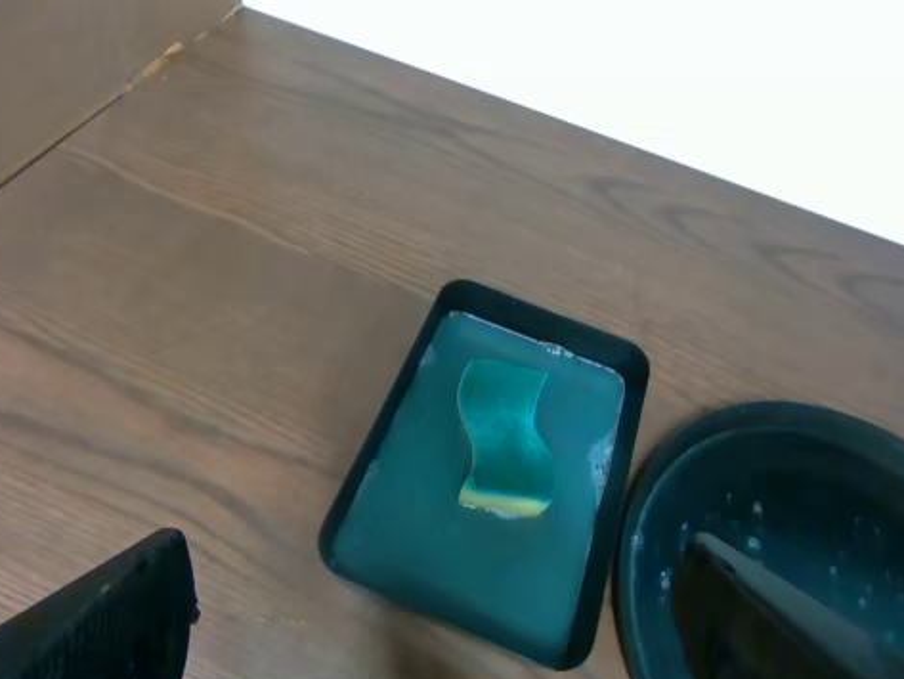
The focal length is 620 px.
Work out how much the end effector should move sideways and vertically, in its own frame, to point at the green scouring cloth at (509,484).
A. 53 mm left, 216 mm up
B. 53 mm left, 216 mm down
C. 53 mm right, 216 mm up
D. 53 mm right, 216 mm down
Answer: D
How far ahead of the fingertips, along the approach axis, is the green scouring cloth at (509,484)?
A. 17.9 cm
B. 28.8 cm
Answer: B
